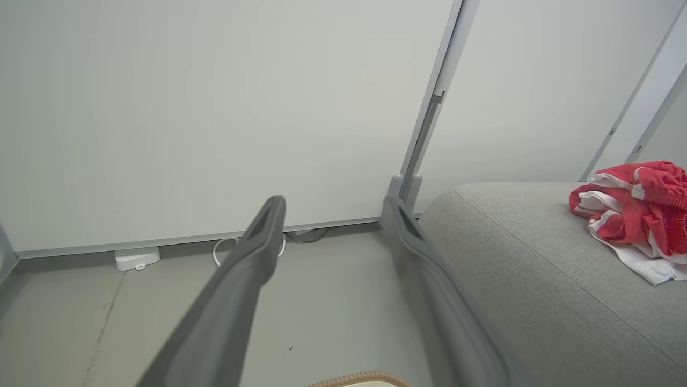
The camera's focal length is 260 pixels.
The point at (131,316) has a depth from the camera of fifty-two centimetres.
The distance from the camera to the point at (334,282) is seventy centimetres.
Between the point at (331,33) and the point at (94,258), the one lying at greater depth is the point at (94,258).
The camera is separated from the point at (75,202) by fifty-one centimetres.
